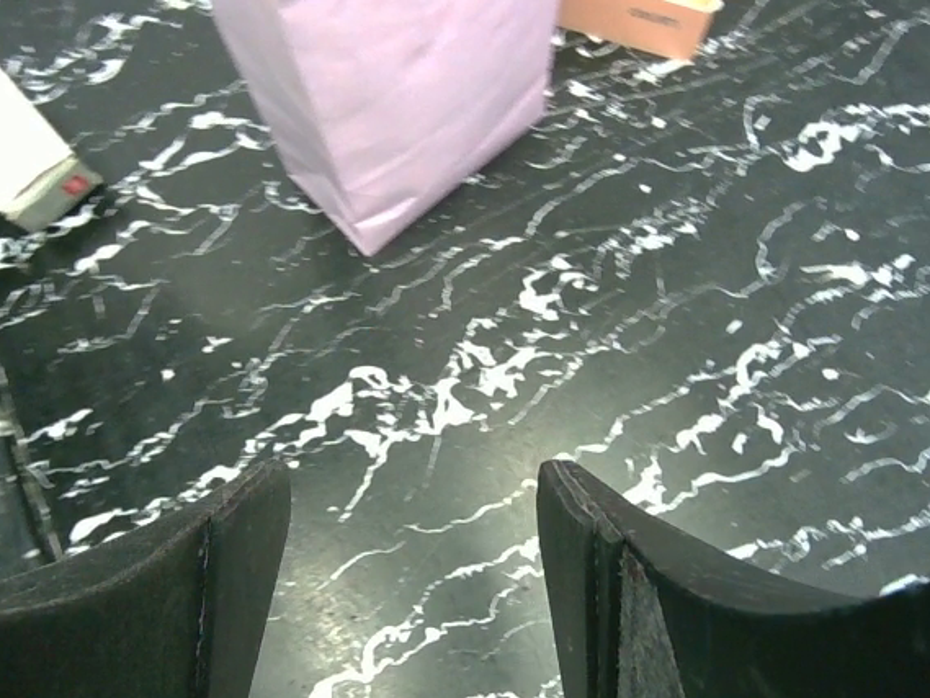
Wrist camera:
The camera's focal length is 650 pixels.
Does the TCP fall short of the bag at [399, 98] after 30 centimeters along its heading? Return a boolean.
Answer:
false
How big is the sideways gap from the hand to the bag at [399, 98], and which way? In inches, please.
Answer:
0.4 to the left
